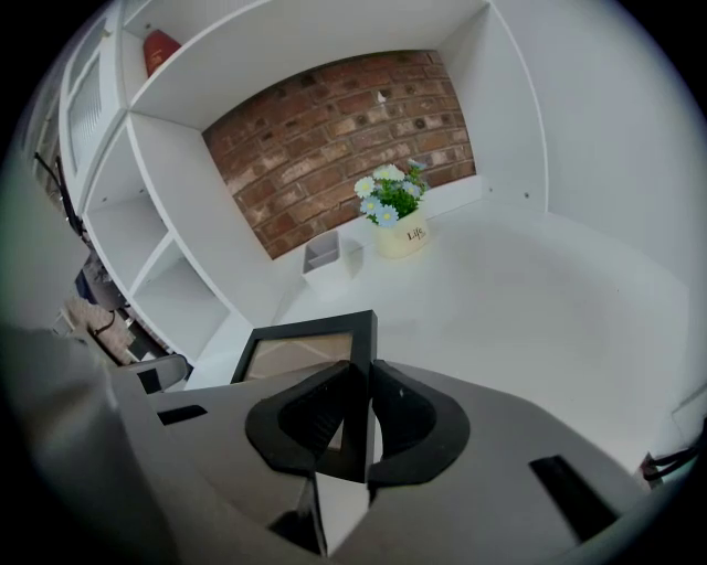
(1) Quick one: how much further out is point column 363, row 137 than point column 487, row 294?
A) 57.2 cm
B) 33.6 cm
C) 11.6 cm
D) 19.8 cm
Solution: D
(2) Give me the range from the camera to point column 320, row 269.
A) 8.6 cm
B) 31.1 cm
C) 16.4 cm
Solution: B
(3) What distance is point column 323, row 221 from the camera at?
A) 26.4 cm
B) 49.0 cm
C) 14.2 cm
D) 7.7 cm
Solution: B
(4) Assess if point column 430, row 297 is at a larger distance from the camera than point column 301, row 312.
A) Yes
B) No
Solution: B
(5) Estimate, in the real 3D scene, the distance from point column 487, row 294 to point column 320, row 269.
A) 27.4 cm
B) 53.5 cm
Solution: A
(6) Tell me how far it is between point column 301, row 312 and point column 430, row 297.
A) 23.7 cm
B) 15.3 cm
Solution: A
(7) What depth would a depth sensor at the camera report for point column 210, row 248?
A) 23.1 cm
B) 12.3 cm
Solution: A
